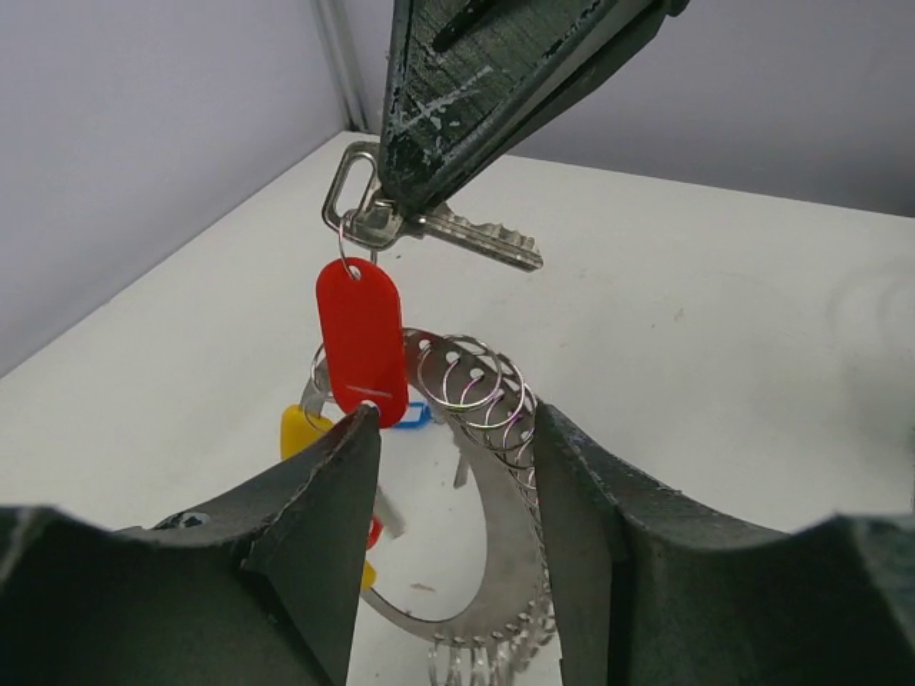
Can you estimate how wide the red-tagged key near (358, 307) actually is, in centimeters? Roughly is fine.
It measures about 2 centimeters.
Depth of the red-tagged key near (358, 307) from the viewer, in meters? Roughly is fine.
It's roughly 0.13 meters from the lens.
